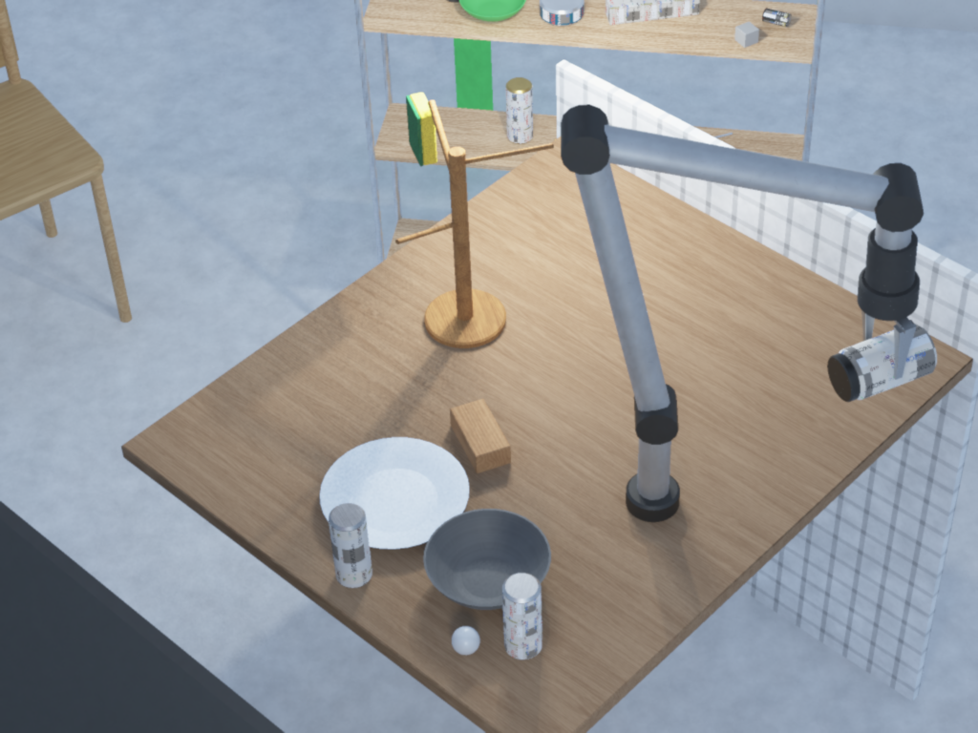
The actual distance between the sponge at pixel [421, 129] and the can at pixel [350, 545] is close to 72 cm.
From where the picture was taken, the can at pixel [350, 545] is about 286 cm away.
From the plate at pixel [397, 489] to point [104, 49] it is 278 cm.
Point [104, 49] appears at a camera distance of 547 cm.
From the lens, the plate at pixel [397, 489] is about 306 cm away.
